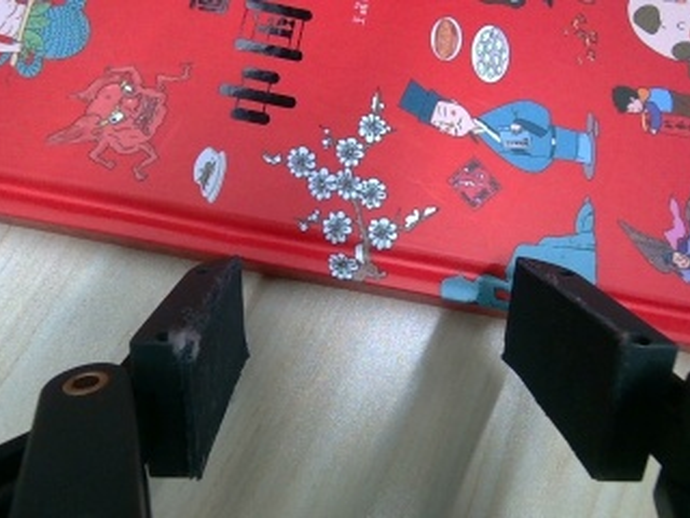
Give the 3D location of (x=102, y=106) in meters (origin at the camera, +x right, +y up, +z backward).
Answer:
(-0.049, 0.031, -0.093)

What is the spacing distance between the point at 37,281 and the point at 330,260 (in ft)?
0.224

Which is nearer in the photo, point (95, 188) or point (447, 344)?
point (95, 188)

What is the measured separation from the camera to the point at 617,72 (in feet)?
0.351

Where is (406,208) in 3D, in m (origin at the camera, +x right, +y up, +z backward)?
(0.012, 0.010, -0.095)

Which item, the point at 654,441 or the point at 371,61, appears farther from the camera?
the point at 371,61

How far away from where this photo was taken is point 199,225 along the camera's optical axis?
0.297ft

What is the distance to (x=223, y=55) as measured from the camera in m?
0.098

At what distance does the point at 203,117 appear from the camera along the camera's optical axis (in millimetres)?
95

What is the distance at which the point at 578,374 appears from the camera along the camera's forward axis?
0.073 meters

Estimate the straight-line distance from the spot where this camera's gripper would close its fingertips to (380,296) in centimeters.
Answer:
0.2

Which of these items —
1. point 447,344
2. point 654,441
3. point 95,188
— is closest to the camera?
point 654,441

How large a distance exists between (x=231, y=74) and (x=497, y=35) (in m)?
0.060

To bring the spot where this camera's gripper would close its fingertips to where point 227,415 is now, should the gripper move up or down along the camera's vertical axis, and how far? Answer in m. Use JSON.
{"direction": "down", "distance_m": 0.027}

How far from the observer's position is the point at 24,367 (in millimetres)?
100

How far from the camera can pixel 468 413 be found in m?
0.108

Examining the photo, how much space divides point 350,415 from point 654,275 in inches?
2.78

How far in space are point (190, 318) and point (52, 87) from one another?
63mm

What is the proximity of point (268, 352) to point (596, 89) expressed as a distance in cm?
9.5

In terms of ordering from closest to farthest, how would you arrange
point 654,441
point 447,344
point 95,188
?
point 654,441 < point 95,188 < point 447,344

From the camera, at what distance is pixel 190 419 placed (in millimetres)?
64

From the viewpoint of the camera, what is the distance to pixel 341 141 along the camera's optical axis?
9.7cm

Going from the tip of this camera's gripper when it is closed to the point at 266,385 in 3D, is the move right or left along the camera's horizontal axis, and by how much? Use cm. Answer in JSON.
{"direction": "left", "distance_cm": 2.5}

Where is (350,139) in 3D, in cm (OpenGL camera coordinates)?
(0.1, 2.5, -9.7)

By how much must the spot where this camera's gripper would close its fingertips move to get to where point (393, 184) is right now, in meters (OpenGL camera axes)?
(0.002, 0.023, 0.018)

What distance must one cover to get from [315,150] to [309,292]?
3.3 cm
